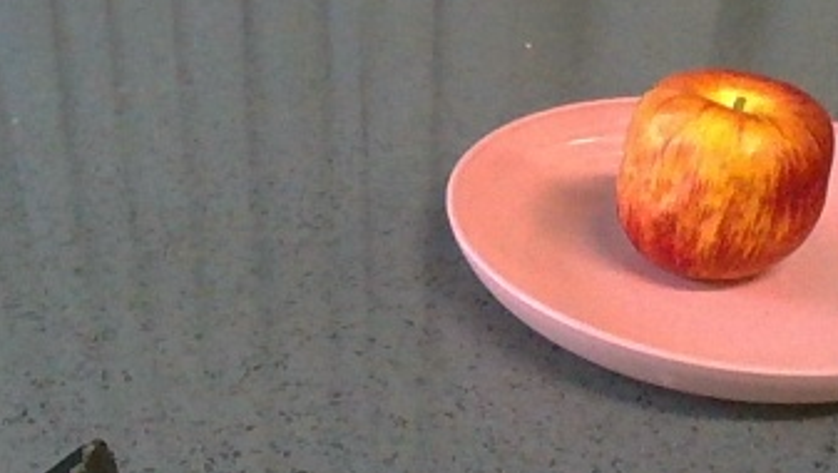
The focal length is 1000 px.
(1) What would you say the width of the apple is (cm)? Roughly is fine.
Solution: Best guess: 7 cm.
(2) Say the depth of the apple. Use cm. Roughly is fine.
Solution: It's roughly 31 cm from the lens.
